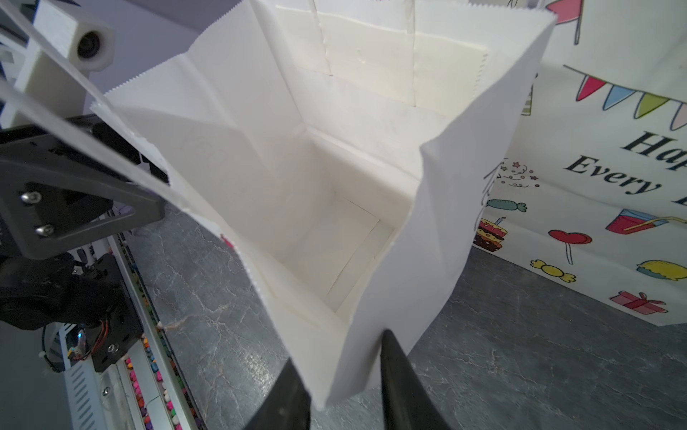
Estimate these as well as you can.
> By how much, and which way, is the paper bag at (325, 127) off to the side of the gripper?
From here, 2.1 centimetres left.
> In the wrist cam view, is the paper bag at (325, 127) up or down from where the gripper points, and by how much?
Estimate: 4.9 centimetres up.
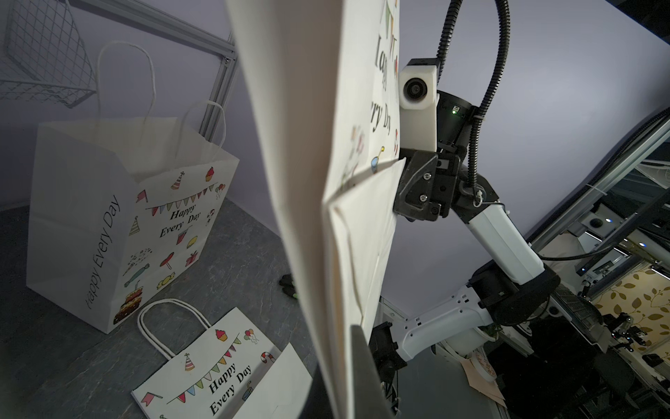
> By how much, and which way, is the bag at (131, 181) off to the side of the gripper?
From here, 25.4 centimetres left.
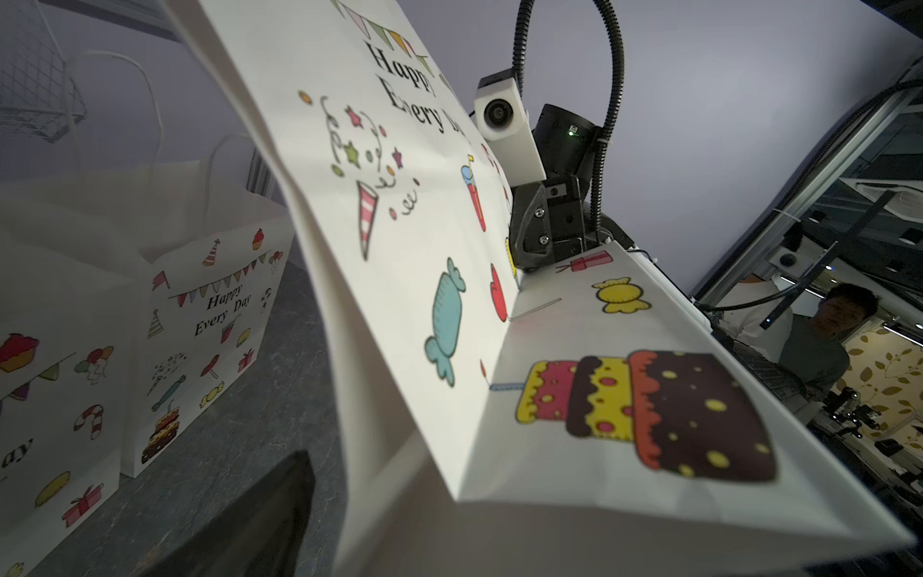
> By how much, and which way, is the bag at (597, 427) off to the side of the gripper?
From here, 3.3 centimetres right.
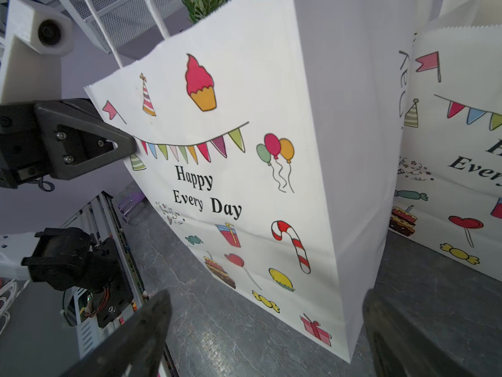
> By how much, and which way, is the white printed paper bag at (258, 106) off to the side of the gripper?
From here, 0.4 centimetres left.
